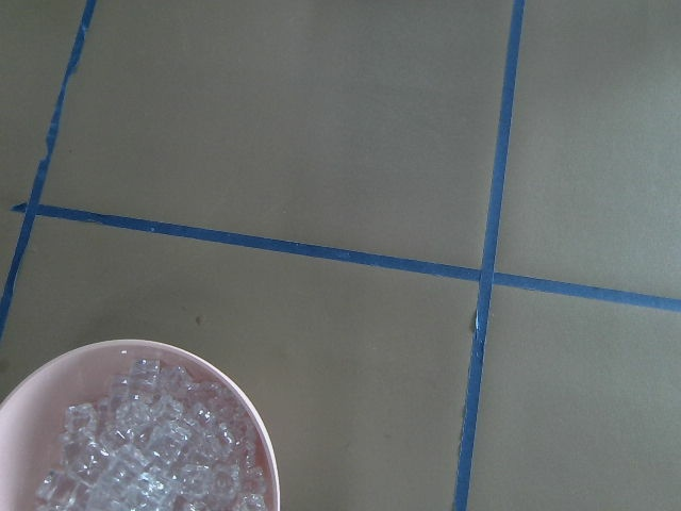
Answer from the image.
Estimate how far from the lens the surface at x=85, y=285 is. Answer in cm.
42.8 centimetres
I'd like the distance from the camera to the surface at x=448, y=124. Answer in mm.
440 millimetres
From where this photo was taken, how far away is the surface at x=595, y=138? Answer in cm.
43.3 centimetres
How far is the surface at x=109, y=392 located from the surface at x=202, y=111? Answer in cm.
25.3 centimetres
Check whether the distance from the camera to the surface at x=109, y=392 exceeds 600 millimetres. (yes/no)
no
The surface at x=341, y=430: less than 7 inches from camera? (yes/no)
no
